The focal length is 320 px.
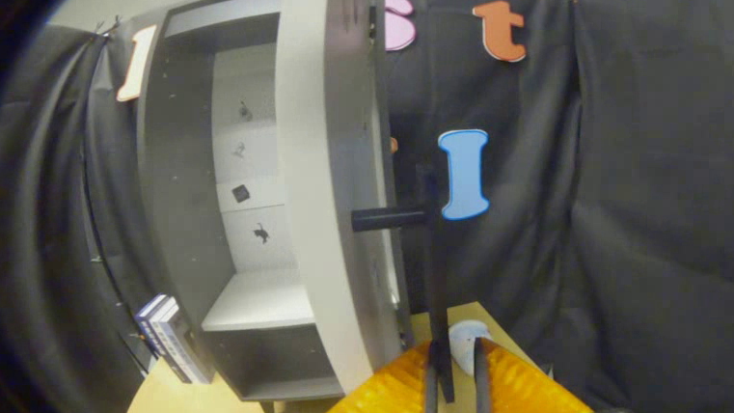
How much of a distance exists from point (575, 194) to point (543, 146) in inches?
8.10

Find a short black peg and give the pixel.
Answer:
(389, 219)

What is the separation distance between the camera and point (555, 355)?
2.909 feet

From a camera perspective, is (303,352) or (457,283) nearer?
(303,352)

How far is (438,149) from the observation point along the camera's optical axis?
0.81m

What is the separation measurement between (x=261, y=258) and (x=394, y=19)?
775 millimetres

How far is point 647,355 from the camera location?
50.5cm

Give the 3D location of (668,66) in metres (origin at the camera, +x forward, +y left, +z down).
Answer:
(0.410, -0.663, -0.412)

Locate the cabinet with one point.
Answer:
[176, 198]

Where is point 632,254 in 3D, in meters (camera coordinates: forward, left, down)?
(0.589, -0.665, 0.139)

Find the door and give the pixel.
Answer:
(321,150)

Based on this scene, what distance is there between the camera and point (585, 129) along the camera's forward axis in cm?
71.2

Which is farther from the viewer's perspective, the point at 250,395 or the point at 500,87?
the point at 500,87

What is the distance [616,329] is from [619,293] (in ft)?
0.45

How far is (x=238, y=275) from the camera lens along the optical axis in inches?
26.75

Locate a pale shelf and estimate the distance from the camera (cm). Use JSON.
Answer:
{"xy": [258, 302], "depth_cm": 53.9}

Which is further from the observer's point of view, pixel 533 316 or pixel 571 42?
pixel 533 316

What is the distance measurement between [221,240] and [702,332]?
1174 millimetres

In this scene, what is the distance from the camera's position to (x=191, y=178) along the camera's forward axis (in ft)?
1.84

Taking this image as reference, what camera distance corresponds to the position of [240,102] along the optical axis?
687 mm

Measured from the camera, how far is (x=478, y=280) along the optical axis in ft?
2.89
